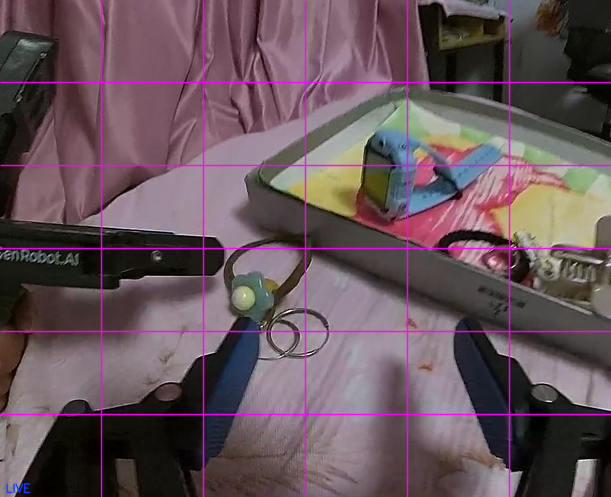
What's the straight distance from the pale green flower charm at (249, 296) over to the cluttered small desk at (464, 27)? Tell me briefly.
Best guess: 137 centimetres.

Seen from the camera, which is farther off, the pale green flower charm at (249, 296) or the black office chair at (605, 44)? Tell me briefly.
The black office chair is further away.

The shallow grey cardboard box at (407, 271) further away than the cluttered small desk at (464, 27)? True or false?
False

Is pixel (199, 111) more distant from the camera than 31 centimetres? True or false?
True

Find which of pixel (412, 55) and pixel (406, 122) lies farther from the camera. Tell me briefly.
Pixel (412, 55).

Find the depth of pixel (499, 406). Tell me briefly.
7 centimetres.

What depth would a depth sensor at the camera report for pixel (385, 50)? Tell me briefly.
Pixel (385, 50) sits about 81 centimetres away.

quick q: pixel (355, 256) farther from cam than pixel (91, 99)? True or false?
False

